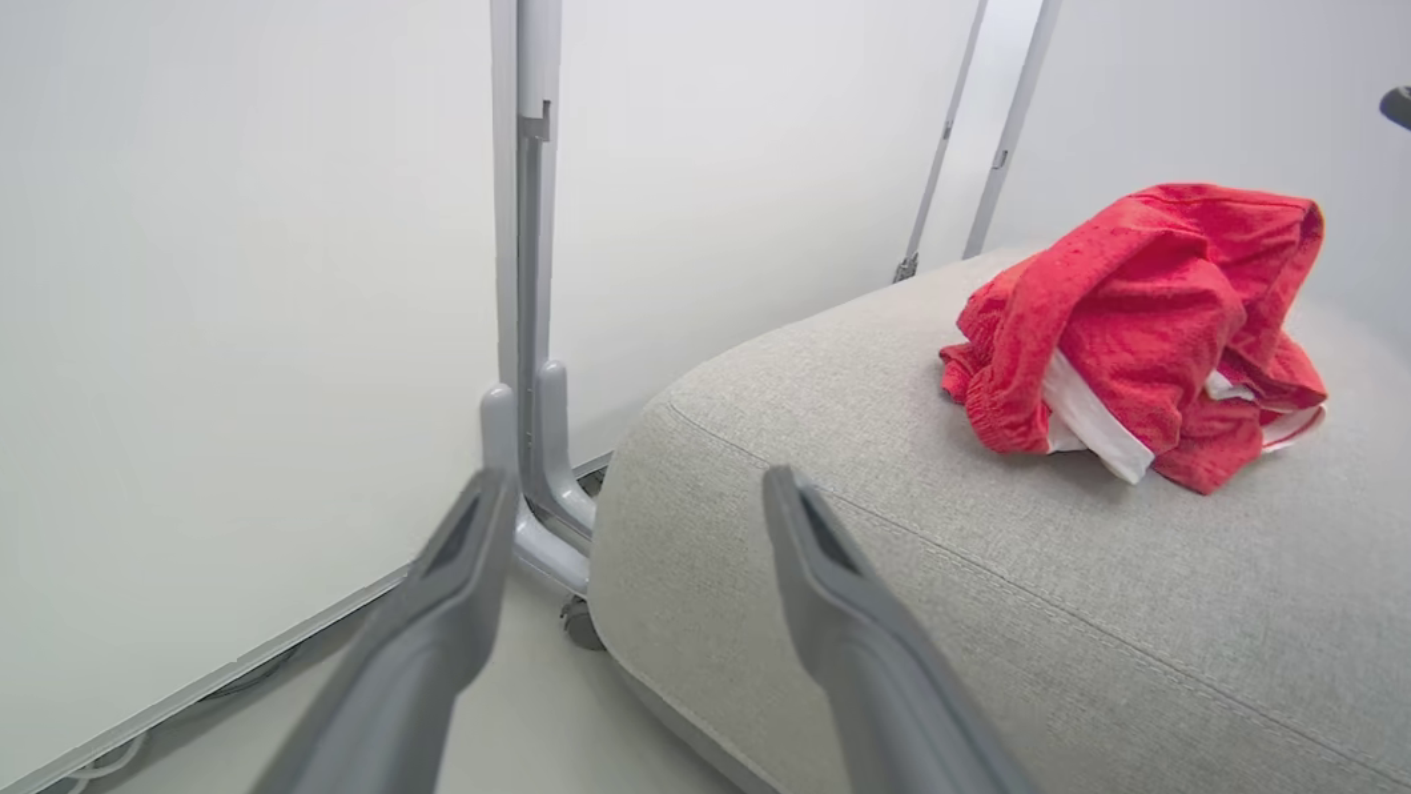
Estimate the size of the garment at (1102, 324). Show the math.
Physical size ≈ 19.9 cm
Edges: (966, 305), (1304, 353)
Apparent size = √((1304 − 966)² + (353 − 305)²) = 341 px
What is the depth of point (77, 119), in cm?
34.1
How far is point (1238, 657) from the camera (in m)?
0.277
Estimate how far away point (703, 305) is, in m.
0.908
